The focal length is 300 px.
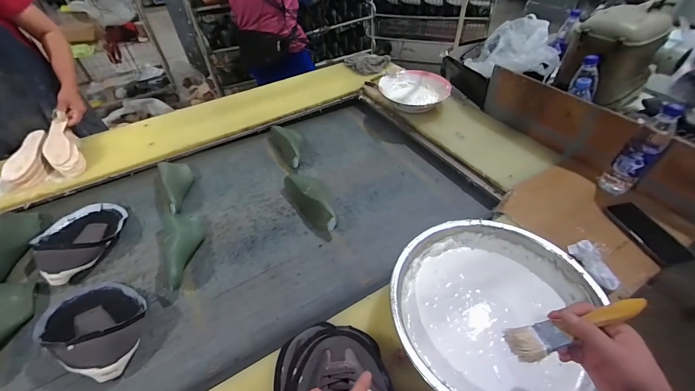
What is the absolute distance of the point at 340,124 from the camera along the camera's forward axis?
1209 mm

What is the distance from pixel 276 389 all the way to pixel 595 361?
0.443m

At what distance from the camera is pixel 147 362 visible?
0.593m

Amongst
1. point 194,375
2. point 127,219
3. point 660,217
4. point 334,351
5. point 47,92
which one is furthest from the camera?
point 47,92

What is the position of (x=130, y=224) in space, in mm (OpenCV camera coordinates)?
(-598, 79, 839)

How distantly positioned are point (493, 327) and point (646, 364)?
0.707ft

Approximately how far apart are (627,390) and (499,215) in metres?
0.482

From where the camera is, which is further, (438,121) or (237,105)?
(237,105)

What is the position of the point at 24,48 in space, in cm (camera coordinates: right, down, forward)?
(-104.2, -47.2, 98.1)

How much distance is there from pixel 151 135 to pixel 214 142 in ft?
0.782

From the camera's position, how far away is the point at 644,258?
2.122ft

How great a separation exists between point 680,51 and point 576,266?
1330mm

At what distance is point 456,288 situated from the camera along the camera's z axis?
1.887 ft

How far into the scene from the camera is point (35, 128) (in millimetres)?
1056

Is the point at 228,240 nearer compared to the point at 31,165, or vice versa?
the point at 228,240

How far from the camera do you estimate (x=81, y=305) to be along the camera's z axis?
0.648 m

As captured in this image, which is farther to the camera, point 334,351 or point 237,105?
point 237,105

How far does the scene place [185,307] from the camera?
0.671m

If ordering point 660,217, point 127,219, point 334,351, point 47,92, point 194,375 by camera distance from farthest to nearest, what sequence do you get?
point 47,92 → point 127,219 → point 660,217 → point 194,375 → point 334,351

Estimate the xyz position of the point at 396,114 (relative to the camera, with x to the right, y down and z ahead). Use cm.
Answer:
(19.1, -31.4, 117.5)

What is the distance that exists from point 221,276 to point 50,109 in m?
0.919

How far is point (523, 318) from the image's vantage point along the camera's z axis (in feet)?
1.731

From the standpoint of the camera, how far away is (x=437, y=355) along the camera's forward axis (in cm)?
48.3
